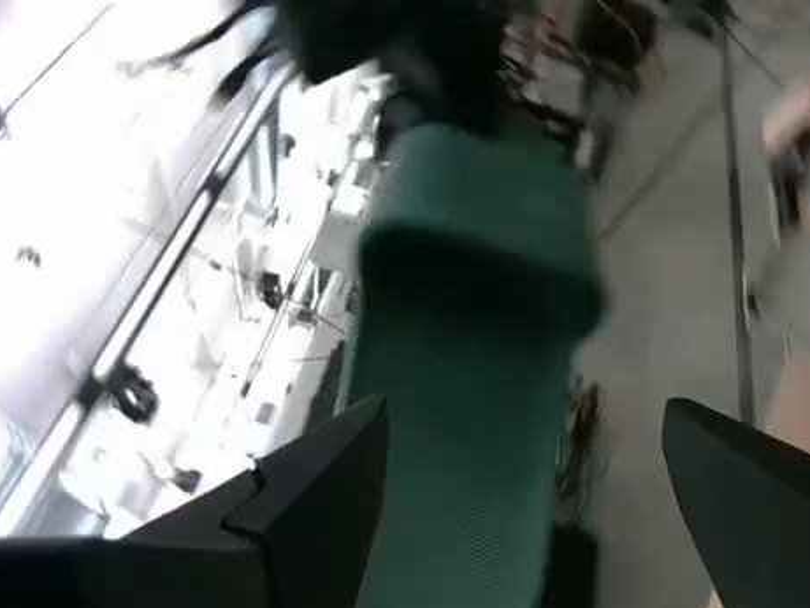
Counting only the direction the gripper points, the teal slide at pixel (477, 257) is ahead of the jaw tips by 4.2 inches.
The teal slide at pixel (477, 257) lies to the gripper's left.
